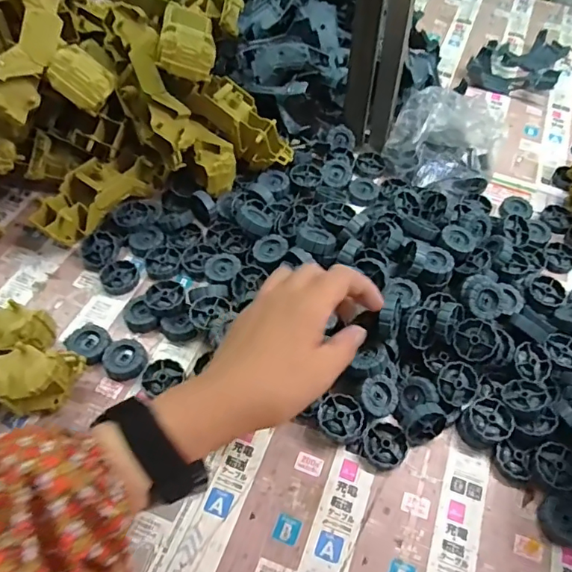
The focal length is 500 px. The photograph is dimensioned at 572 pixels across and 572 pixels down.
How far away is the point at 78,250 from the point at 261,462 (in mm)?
318

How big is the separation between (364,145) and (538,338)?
13.21 inches

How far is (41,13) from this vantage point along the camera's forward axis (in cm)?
47.5

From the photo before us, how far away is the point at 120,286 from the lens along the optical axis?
21.02 inches

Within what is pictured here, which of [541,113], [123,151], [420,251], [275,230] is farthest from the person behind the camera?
[541,113]

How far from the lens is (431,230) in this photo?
1.692 feet

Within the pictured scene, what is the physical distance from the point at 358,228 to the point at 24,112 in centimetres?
33.7

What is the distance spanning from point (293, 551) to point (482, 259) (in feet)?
1.094

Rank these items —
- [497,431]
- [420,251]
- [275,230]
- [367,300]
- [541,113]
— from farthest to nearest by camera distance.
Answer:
[541,113], [275,230], [420,251], [497,431], [367,300]

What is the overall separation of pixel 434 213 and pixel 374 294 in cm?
21.7

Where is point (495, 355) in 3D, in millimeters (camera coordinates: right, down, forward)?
(195, 65, 451)

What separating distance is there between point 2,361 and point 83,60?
0.953 feet

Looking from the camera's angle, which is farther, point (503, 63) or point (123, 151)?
point (503, 63)

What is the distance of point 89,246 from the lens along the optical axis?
0.560 meters

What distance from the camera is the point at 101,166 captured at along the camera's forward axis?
1.898 feet

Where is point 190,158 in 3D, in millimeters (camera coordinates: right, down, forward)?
(-111, -150, 599)

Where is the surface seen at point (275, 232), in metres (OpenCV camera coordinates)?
(-0.010, -0.057, 0.534)

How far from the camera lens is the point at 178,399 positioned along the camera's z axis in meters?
0.302

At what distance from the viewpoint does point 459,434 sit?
44.5 centimetres

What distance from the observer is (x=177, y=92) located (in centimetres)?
58.2

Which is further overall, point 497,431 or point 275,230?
point 275,230

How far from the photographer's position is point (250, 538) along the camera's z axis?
392 millimetres

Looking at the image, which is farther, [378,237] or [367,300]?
[378,237]
